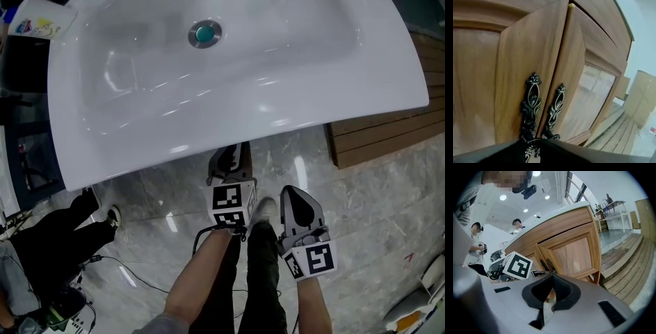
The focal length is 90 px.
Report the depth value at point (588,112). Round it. 8in.
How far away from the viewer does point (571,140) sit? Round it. 9in.
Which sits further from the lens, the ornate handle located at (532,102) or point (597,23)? Point (597,23).
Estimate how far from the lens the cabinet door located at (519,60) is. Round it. 3in.
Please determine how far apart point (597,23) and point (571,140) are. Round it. 10in.
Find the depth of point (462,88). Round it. 2in.
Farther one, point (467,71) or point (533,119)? Point (533,119).
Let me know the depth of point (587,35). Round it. 4in.
